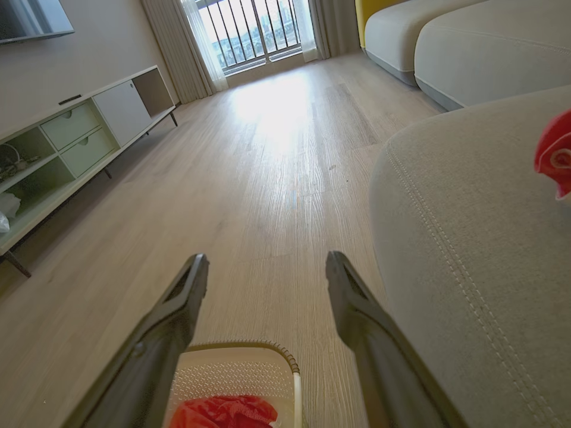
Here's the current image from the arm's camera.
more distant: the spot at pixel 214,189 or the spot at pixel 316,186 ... the spot at pixel 214,189
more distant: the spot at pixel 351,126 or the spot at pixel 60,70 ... the spot at pixel 60,70
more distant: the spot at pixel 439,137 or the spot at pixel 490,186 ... the spot at pixel 439,137
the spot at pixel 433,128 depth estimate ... 0.427 metres
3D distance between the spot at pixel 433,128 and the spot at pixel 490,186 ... 0.160 metres
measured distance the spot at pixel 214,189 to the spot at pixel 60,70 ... 1.461 metres
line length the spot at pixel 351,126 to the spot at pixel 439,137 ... 1.095 metres
